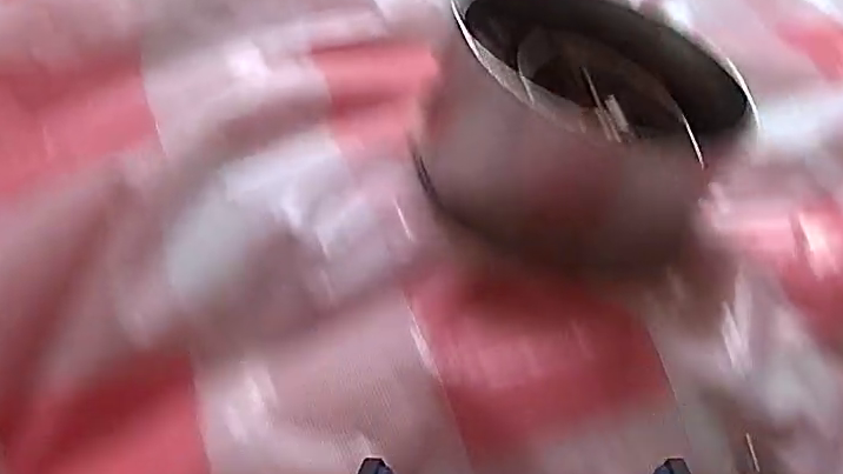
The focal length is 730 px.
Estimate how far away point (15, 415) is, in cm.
13.9
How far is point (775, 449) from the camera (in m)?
0.182
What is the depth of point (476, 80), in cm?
18.2
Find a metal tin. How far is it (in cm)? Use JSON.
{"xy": [578, 127], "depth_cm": 17.5}
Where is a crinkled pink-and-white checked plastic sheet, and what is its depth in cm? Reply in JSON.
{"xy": [22, 271], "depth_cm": 14.4}
